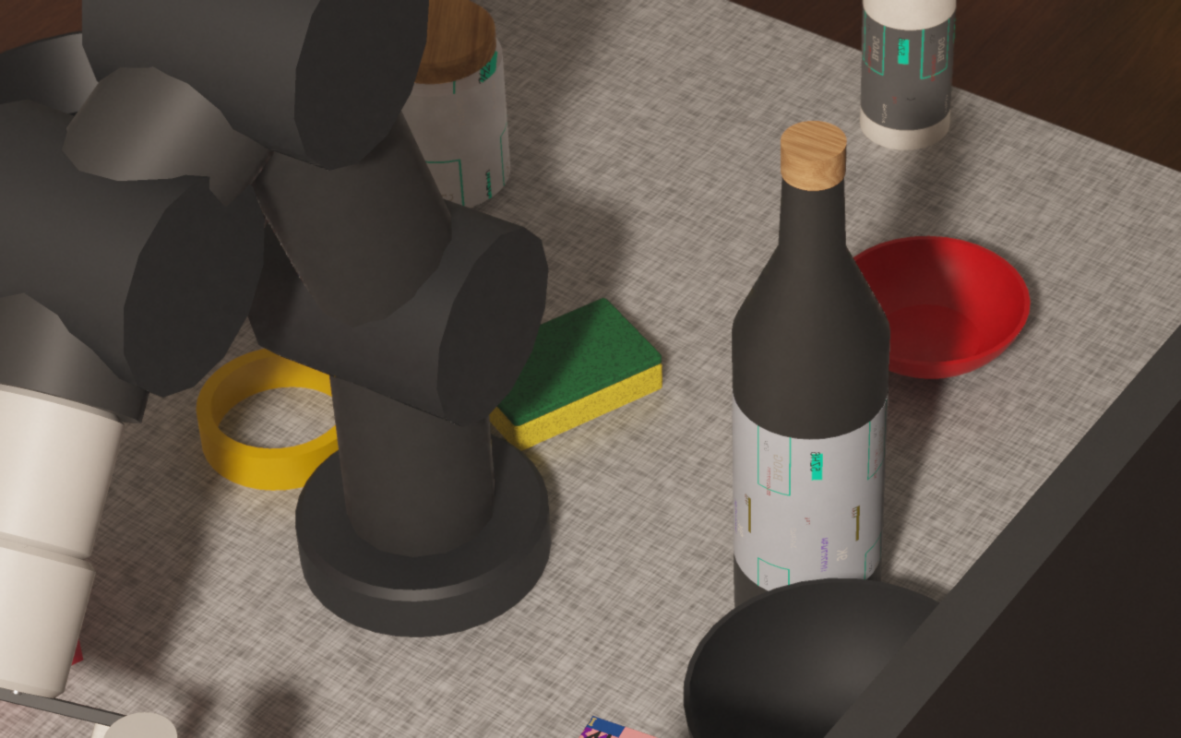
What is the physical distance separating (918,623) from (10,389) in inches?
18.69

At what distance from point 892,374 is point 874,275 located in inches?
2.60

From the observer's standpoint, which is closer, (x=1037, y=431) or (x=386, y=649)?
(x=386, y=649)

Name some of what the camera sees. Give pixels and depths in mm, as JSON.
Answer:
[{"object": "bottle", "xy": [809, 390], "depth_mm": 1437}]

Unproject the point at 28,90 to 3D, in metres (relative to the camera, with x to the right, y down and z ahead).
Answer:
(-0.352, -0.174, 1.906)

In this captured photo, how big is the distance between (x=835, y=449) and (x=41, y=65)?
68.0 cm

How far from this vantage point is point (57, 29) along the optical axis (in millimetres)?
3517

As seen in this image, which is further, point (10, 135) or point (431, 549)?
point (431, 549)

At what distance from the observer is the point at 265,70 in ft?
4.108

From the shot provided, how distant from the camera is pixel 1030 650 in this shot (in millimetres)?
1101

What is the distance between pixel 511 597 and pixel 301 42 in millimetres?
428

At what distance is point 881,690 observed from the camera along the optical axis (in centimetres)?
103.4

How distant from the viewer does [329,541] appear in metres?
1.582

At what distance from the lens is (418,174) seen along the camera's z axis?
4.603 ft

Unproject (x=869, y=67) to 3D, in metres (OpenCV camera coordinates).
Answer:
(0.169, -0.182, 1.840)

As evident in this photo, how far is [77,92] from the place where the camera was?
1.917 meters

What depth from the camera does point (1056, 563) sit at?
3.571ft

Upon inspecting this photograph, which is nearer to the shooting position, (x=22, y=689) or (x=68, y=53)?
(x=22, y=689)
